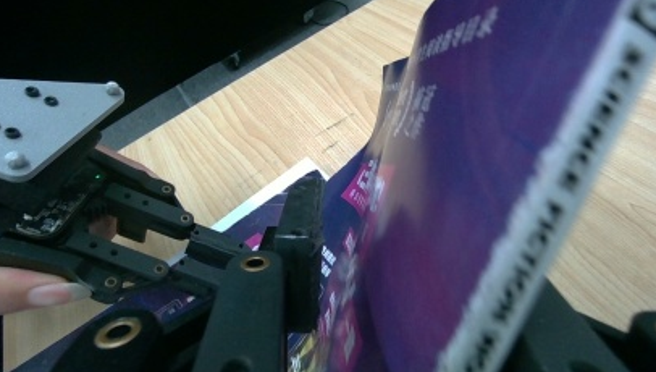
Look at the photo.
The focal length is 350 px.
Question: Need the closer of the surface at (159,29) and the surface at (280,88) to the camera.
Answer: the surface at (280,88)

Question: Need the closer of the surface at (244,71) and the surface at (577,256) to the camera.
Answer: the surface at (577,256)

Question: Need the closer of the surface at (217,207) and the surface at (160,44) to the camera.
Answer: the surface at (217,207)

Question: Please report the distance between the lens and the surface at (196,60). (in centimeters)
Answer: about 132.0cm

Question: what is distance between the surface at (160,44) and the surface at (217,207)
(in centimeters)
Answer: about 113.8cm

